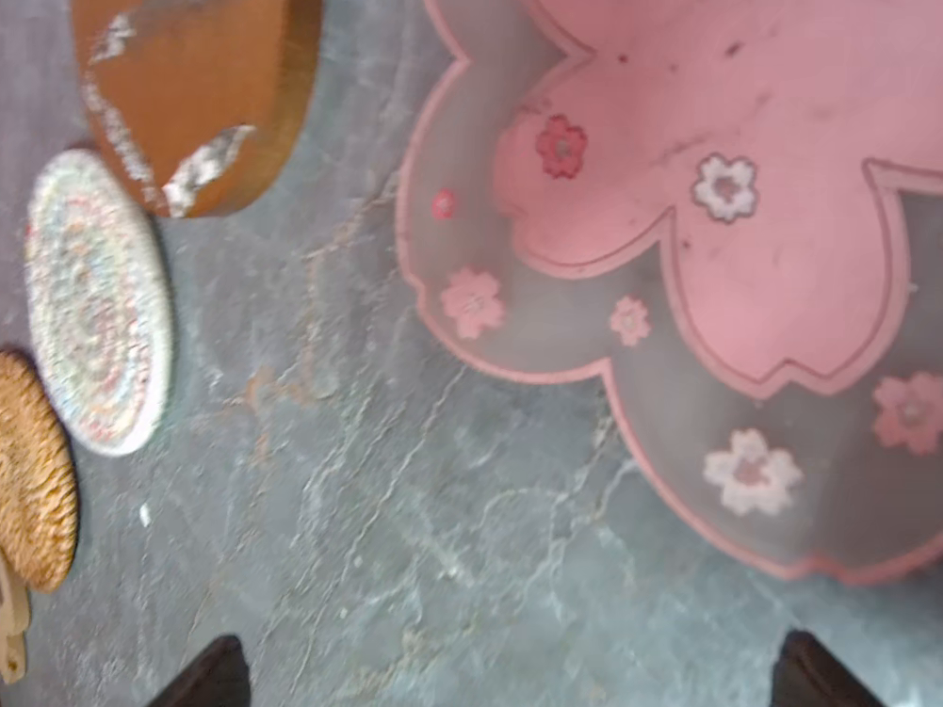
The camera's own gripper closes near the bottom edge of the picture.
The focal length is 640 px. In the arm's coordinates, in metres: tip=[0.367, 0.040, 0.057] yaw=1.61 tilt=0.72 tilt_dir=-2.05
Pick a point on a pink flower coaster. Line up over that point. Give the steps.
Pink flower coaster: at (783, 88)
Where the gripper would land: (622, 557)
Offset right in the picture ≈ 0.026 m
Offset up in the picture ≈ 0.082 m
Picture right, in the arm's axes = (cos(yaw), sin(yaw)) = (cos(1.61), sin(1.61)) = (-0.039, 0.999)
Picture up, in the arm's axes = (-sin(yaw), cos(yaw)) = (-0.999, -0.039)
Move = offset right × picture right + offset up × picture up = 0.026 × (-0.039, 0.999) + 0.082 × (-0.999, -0.039) = (-0.083, 0.023) m
Target = tip + move = (0.367, 0.040) + (-0.083, 0.023) = (0.284, 0.063) m
Distance to move = √((-0.083)² + 0.023²) = 0.086 m
Already lined up (within 0.02 m)? 0.086 ≥ 0.02, so no
